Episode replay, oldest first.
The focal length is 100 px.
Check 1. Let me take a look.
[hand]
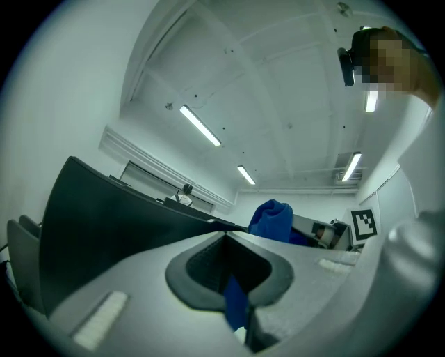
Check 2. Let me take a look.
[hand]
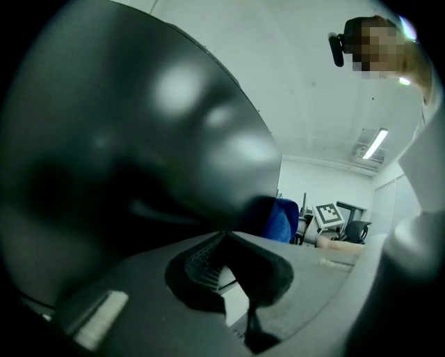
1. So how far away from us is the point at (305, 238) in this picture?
roughly 17 cm
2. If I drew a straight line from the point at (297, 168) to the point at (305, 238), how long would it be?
roughly 388 cm
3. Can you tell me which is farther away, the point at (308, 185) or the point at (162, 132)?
the point at (308, 185)
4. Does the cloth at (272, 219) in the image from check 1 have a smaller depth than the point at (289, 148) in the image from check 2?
yes
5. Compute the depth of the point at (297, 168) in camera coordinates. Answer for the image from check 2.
roughly 321 cm
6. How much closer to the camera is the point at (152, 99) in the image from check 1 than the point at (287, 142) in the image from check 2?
122 cm
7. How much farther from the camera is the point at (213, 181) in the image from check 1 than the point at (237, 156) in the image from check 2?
392 cm
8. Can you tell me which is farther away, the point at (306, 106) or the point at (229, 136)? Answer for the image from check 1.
the point at (229, 136)
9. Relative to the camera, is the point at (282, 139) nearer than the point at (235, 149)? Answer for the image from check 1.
yes
